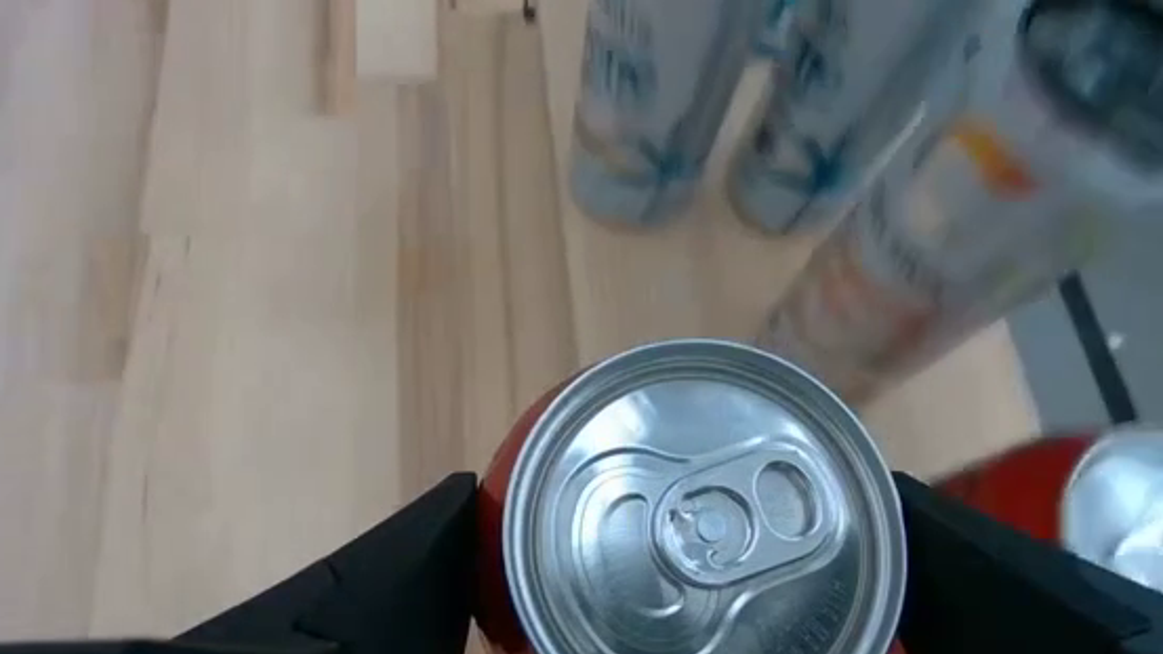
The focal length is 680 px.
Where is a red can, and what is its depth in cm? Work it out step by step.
Position in the image: (695, 552)
Edge pixels: (499, 548), (905, 548)
Size in the image = 905 - 499 = 406 px
Physical size ≈ 5.4 cm
Depth = focal length * physical size / size in the image = 680 * 5.4 / 406 = 9.0 cm
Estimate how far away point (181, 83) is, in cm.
33.9
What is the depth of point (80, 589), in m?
0.252
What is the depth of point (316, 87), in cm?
35.3
